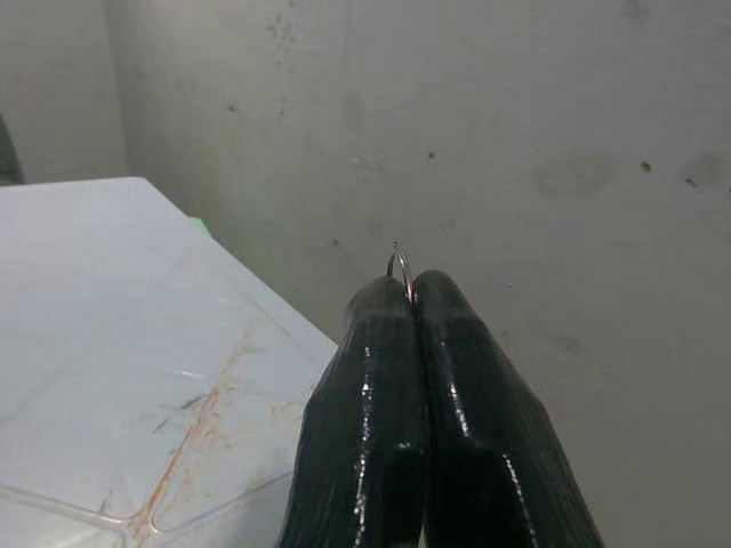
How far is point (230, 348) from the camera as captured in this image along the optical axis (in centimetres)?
35.2

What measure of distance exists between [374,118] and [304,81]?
0.193 meters

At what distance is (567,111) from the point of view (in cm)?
43.2

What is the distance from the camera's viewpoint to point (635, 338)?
42.7 centimetres

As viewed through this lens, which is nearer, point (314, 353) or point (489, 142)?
point (314, 353)

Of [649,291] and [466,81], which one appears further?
[466,81]

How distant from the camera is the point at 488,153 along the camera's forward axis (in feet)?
1.656

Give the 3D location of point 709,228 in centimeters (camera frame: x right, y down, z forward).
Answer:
(27.4, -3.0, 36.6)

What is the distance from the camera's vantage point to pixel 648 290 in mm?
410

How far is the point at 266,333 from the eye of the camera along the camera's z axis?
373 mm

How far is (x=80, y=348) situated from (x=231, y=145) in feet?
2.369

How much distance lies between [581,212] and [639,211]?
0.163ft

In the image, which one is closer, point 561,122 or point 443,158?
point 561,122

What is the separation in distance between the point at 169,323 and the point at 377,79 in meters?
0.417

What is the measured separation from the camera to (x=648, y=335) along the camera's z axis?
418 millimetres

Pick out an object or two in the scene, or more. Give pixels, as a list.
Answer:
- thin metal ring [403, 263]

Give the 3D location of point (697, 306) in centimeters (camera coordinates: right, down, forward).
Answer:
(27.7, 3.3, 38.4)

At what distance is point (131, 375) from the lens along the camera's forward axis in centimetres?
31.8
